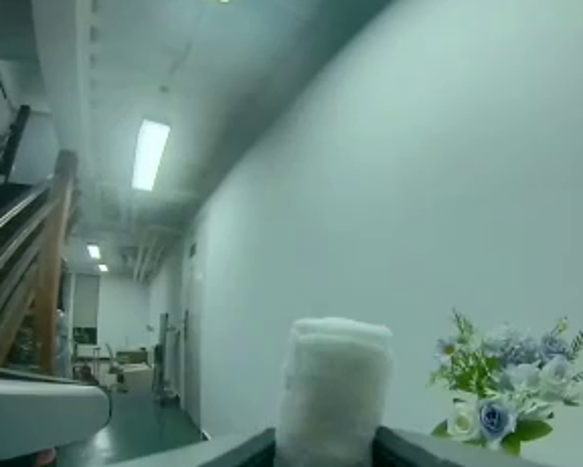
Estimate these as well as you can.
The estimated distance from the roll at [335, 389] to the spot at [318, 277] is 39.6 in.
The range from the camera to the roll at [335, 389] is 3.5 in.
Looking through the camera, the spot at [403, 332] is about 27.9 in away.
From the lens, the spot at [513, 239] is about 20.2 in away.
